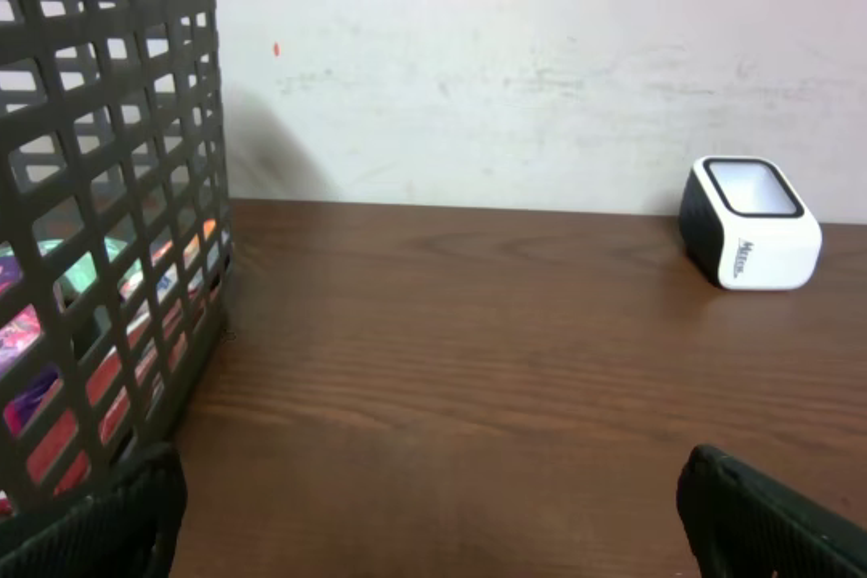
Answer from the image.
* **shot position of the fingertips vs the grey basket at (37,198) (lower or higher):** lower
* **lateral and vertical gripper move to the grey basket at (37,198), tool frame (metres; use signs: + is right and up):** [-0.126, 0.026]
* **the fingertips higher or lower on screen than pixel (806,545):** higher
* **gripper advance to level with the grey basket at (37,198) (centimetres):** 9.1
